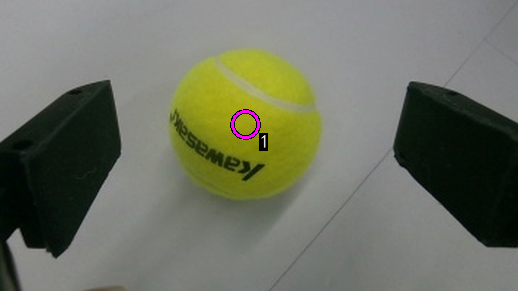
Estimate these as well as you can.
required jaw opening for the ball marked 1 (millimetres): 61
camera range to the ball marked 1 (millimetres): 111
